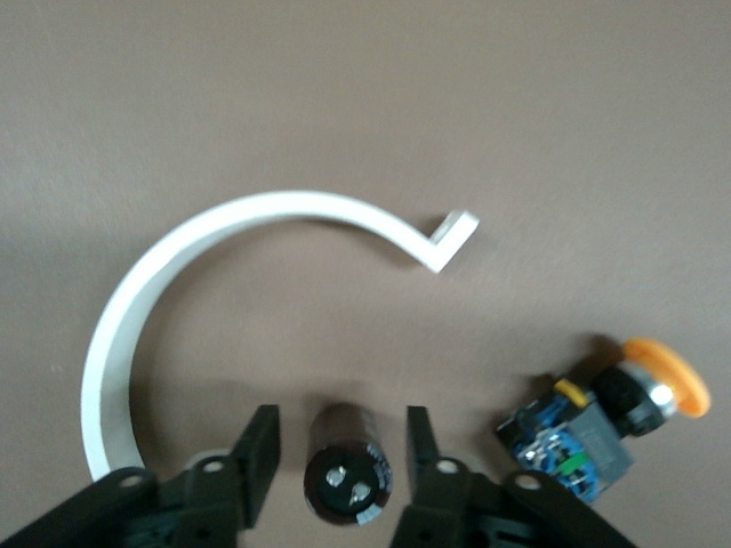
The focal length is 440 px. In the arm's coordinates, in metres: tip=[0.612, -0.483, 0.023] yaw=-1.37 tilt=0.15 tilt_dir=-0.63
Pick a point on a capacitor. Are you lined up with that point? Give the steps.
Capacitor: pixel (348, 478)
Going straight down, the gripper lands at: (341, 446)
Offset right in the image ~ 0.002 m
Offset up in the image ~ -0.002 m
Image right, in the arm's axes = (cos(yaw), sin(yaw)) = (cos(-1.37), sin(-1.37)) = (0.199, -0.980)
Image up, in the arm's axes = (-sin(yaw), cos(yaw)) = (0.980, 0.199)
Move = offset right * image right + offset up * image up = 0.002 * (0.199, -0.980) + (-0.002) * (0.980, 0.199) = (-0.002, -0.002) m
Target = tip + move = (0.612, -0.483) + (-0.002, -0.002) = (0.610, -0.485) m
Length of the move = sqrt((-0.002)**2 + (-0.002)**2) = 0.003 m
Lined up (within 0.02 m)? 0.003 < 0.02, so yes
